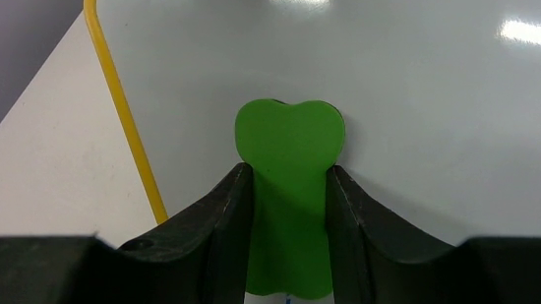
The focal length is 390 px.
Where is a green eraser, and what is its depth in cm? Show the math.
Position in the image: (289, 143)
Edges: (283, 291), (291, 106)
Apparent size = √((291 − 283)² + (291 − 106)²) = 185 px
True size ≈ 6.9 cm
Distance from the camera = focal length × true size / apparent size = 390 × 6.9 / 185 = 14.5 cm
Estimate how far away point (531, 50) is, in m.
0.13
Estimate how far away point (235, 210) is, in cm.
10.6
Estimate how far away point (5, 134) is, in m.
0.36
